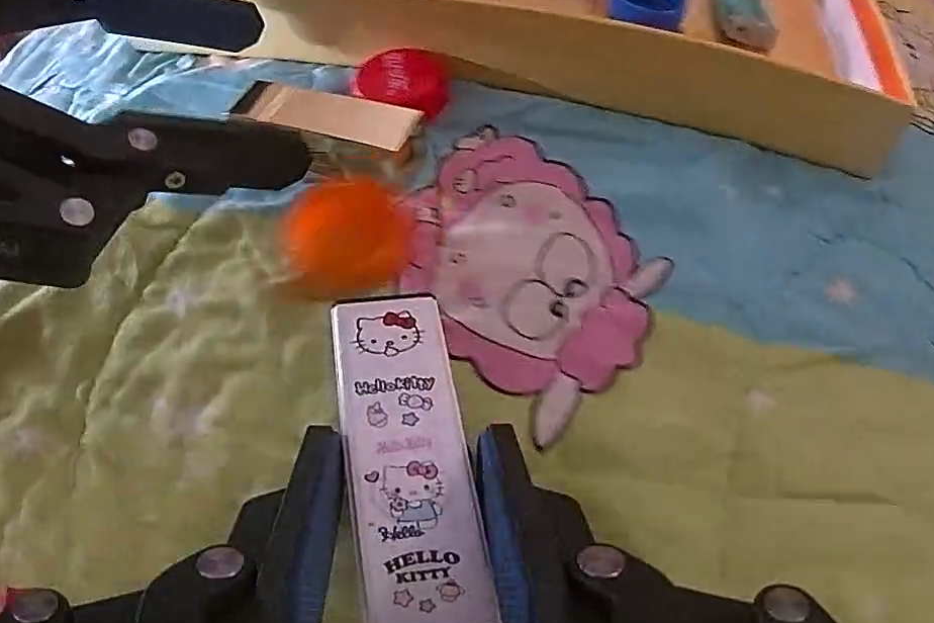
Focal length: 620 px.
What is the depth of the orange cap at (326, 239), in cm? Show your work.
True size ≈ 3.4 cm
Edges: (281, 247), (412, 226)
Size in the image = √((412 − 281)² + (247 − 226)²) = 133 px
Distance = focal length × true size ÷ size in the image = 620 × 3.4 ÷ 133 = 15.8 cm
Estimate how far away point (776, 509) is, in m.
0.115
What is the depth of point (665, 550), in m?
0.114
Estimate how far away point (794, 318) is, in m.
0.141
